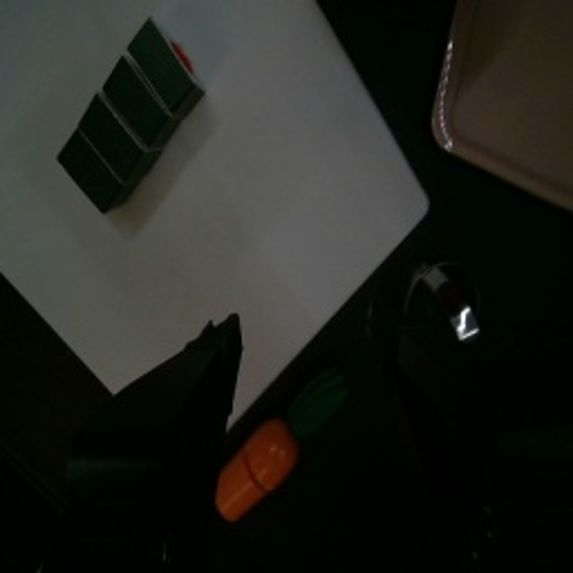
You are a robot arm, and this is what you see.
Question: In this picture, how far from the camera is the point at <34, 36>? In m, please. Reply in plain English.
Answer: Depth: 0.247m.

Question: Camera distance of the point at <361, 115>? In m, please. Reply in plain English.
Answer: Approximately 0.264m.

Question: For this image, determine the depth of the point at <202, 236>. In m, please. Reply in plain English.
Answer: Approximately 0.278m.

Question: camera to the point at <491, 189> distance pls
In m, please. Reply in plain English.
Answer: It's about 0.277m away.

